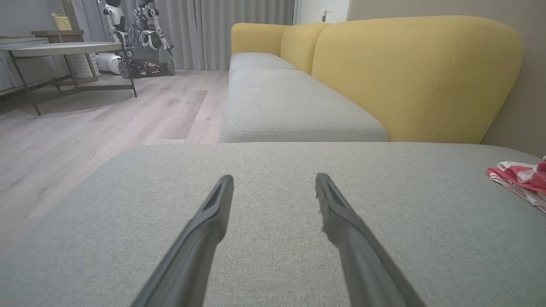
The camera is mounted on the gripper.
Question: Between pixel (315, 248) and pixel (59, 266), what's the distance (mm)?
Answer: 280 millimeters

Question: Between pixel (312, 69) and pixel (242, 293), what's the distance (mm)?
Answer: 1607 millimeters

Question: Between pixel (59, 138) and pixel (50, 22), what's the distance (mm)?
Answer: 1990 millimeters

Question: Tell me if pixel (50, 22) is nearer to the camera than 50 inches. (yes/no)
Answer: No

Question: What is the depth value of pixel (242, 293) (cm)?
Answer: 19.6 centimeters

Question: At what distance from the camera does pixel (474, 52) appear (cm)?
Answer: 53.0 centimeters

